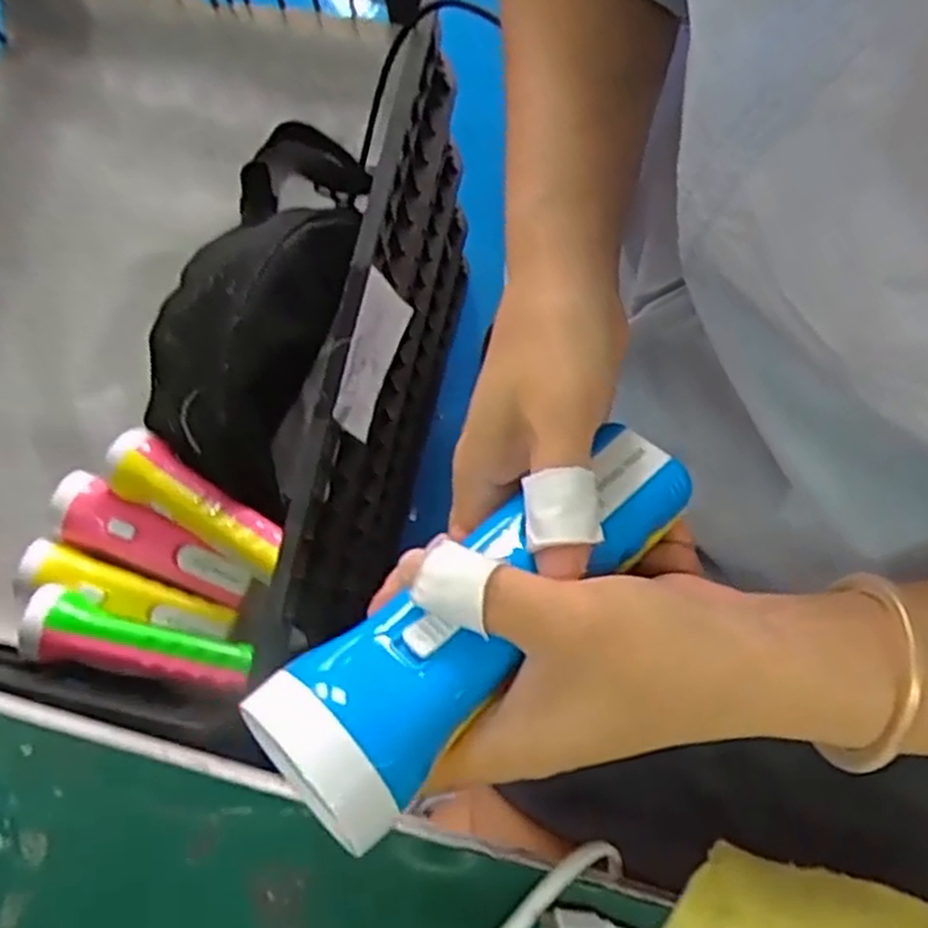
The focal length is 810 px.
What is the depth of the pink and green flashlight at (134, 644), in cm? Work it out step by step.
Edges: (22, 616), (244, 684)
True size ≈ 16.4 cm
Size in the image = sqrt((244 - 22)^2 + (684 - 616)^2) = 232 px
Distance from the camera = focal length * true size / size in the image = 810 * 16.4 / 232 = 57.3 cm
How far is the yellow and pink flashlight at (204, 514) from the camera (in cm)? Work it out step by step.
Edges: (110, 446), (274, 566)
True size ≈ 15.1 cm
Size in the image = sqrt((274 - 110)^2 + (566 - 446)^2) = 203 px
Distance from the camera = focal length * true size / size in the image = 810 * 15.1 / 203 = 60.3 cm
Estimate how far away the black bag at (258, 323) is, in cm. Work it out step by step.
Edges: (301, 122), (207, 480)
True size ≈ 28.9 cm
Size in the image = sqrt((301 - 207)^2 + (480 - 122)^2) = 370 px
Distance from the camera = focal length * true size / size in the image = 810 * 28.9 / 370 = 63.3 cm
